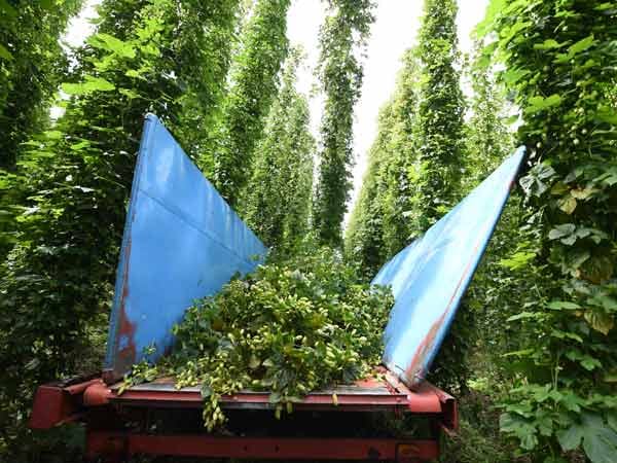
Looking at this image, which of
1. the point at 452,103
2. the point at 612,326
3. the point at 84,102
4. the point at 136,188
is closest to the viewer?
the point at 612,326

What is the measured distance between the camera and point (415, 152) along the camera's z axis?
5168mm

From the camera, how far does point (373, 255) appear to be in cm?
1134

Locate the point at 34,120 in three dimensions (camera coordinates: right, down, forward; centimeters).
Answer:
(-402, -162, 462)

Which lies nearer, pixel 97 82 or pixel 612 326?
pixel 612 326

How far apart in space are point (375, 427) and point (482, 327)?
404 cm

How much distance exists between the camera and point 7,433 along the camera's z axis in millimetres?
2045

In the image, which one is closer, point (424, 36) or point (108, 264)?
point (108, 264)

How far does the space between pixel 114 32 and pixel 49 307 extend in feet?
10.6

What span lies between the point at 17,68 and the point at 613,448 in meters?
6.10

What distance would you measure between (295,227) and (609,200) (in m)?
12.5

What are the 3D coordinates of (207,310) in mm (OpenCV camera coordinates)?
(-780, 606, 2428)

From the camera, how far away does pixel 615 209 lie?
1.58m

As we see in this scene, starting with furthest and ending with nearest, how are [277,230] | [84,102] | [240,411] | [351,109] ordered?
[277,230] → [351,109] → [84,102] → [240,411]

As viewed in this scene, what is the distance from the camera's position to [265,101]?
7336mm

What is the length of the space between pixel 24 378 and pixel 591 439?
10.6ft

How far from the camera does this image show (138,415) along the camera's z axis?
1.67 meters

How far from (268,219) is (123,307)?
33.4ft

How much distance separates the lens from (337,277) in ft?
13.8

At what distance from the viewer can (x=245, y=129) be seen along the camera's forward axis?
6.82 m

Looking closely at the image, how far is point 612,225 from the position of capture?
1.62 meters

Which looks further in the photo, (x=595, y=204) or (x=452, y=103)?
(x=452, y=103)

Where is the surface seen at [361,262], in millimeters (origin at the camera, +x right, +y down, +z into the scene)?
(1873, 1109, 11141)
